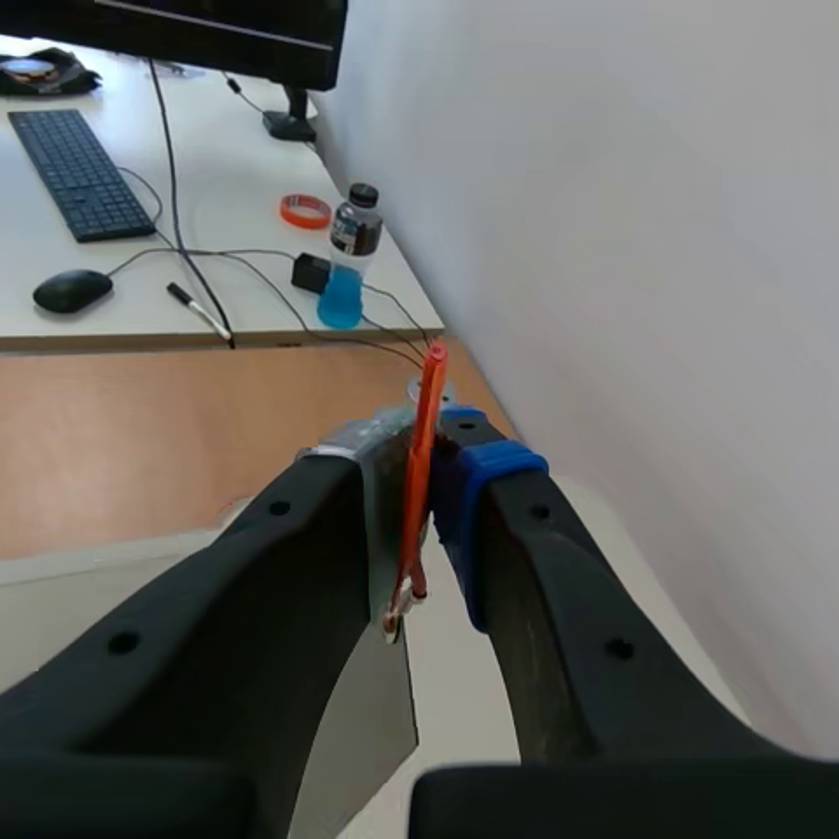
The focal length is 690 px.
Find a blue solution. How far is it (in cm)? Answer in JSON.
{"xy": [339, 301], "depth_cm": 104.0}
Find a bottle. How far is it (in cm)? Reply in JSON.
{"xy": [355, 231], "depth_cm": 93.6}
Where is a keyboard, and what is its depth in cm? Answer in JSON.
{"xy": [98, 208], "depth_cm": 105.1}
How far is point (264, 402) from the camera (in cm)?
90.4
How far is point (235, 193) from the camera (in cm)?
122.2
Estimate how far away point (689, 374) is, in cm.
73.3
